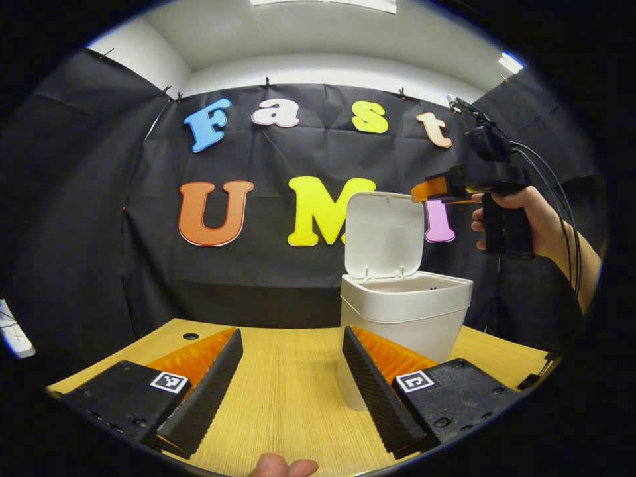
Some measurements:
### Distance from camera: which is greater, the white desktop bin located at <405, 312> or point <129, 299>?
point <129, 299>

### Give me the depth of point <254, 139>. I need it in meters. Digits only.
0.800

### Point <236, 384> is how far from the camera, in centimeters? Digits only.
31.4

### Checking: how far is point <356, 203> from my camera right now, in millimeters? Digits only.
430

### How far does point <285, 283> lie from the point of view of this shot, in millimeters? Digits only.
733

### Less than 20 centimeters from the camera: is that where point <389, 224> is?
no

